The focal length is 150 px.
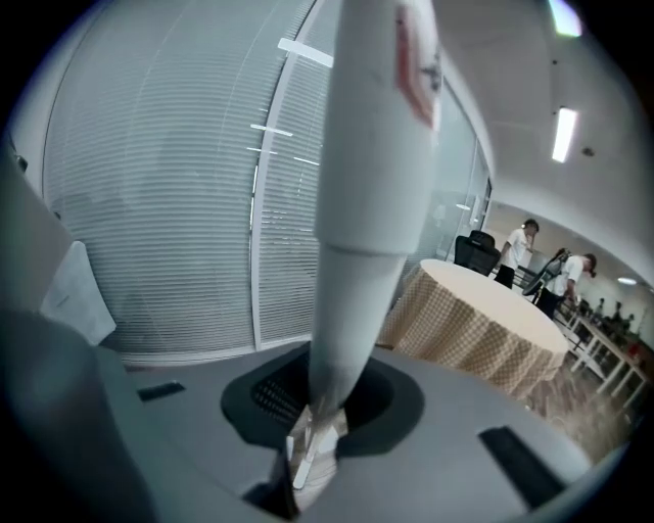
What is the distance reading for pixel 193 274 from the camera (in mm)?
535

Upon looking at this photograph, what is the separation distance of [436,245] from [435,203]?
490mm

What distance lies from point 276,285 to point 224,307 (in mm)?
289

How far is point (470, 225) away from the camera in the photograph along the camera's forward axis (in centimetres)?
184.8

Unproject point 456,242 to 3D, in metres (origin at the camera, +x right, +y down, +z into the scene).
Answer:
(1.431, -0.221, 1.429)

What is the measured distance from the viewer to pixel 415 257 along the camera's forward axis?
126.7cm

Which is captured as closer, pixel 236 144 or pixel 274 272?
pixel 236 144

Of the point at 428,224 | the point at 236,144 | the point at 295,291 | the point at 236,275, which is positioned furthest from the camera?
the point at 428,224

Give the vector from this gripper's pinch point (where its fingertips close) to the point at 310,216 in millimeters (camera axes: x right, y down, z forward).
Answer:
(-75, -265, 579)

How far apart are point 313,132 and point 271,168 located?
9.23 inches

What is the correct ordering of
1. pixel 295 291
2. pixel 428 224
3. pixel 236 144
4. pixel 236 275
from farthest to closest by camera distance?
pixel 428 224, pixel 295 291, pixel 236 275, pixel 236 144

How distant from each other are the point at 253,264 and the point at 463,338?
2.929ft

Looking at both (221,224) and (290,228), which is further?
(290,228)

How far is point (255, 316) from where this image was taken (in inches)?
28.84

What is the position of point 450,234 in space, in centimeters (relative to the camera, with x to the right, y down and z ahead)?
(140.9, -32.3, 149.9)

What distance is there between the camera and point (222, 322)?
0.686 meters

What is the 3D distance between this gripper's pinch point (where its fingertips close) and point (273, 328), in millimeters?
889

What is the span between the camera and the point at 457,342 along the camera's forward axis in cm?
44.8

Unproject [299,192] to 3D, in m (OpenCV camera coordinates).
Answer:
(-0.120, -0.297, 0.617)

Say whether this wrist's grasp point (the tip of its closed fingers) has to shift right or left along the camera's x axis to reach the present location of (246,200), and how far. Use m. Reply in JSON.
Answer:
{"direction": "left", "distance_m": 0.309}

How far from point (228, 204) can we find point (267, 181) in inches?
6.87

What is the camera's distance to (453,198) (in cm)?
125.5

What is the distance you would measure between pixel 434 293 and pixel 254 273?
796mm

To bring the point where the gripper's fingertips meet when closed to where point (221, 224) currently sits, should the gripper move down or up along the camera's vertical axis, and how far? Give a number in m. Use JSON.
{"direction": "up", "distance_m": 0.202}

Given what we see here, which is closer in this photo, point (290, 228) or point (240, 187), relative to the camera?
point (240, 187)

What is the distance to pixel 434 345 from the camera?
542 mm

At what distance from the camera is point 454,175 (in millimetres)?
1121
